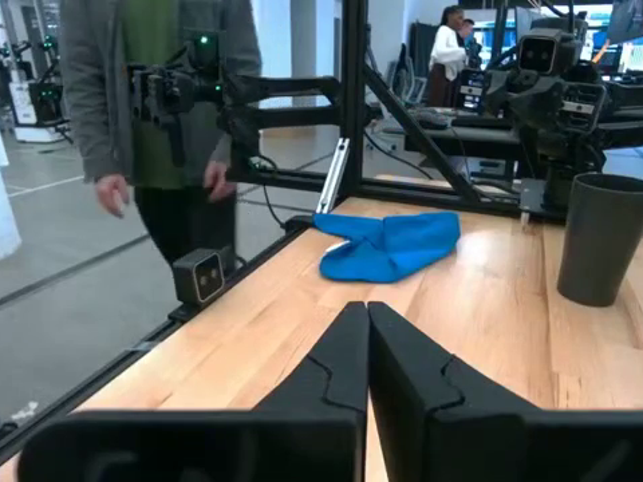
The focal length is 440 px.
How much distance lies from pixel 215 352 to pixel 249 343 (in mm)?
32

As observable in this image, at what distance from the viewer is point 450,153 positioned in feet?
3.808

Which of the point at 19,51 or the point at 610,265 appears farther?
the point at 19,51

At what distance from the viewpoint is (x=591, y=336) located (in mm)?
414

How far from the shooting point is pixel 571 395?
340mm

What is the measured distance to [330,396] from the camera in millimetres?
61

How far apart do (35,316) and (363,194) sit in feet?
5.698

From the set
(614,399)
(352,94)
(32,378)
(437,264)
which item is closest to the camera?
(614,399)

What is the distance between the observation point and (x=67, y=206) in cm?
317.3

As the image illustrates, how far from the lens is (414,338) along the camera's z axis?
82mm

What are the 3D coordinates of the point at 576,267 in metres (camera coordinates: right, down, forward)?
(0.277, 0.028, 0.465)

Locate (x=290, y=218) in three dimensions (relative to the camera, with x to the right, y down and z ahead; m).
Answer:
(-0.050, -0.035, 0.700)

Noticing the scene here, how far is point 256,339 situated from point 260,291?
0.298 feet

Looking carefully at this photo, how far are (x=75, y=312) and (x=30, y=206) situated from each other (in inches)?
67.03

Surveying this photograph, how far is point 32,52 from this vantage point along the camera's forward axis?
4191 millimetres

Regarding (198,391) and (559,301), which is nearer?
(198,391)

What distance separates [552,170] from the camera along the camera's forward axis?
0.685 m
